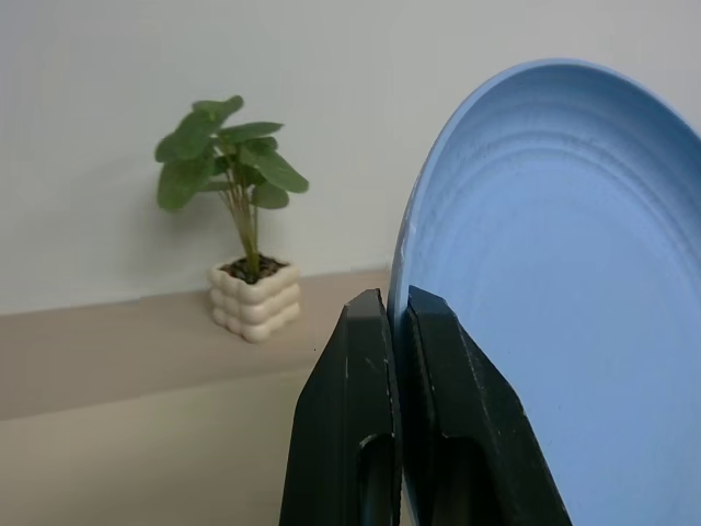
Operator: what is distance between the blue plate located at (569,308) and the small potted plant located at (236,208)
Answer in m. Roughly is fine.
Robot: About 0.42 m, straight-line.
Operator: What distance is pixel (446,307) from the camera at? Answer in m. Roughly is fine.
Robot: Around 0.08 m.
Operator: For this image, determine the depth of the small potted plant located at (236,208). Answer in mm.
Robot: Maybe 500 mm.
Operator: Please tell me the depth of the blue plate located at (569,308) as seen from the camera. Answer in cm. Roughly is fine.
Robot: 14 cm, roughly.
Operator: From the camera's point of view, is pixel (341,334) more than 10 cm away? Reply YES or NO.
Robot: NO
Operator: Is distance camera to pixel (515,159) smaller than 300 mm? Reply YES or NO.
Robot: YES
